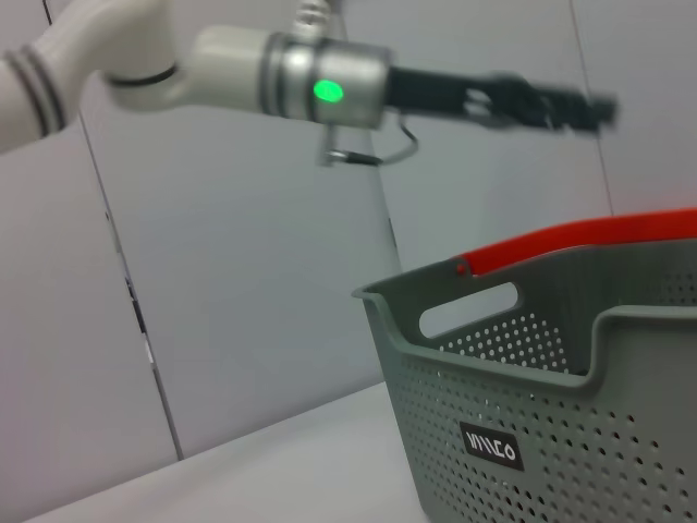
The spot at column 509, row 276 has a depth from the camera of 61.7 cm.
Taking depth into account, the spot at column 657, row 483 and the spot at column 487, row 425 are 12.0 cm apart.
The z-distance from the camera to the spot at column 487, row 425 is 40.0 cm.
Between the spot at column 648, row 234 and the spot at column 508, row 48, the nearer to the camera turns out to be the spot at column 648, row 234.
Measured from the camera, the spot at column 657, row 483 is 29.3 cm away.
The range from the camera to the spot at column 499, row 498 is 41.3 cm.
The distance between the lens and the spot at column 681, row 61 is 55.2 cm.
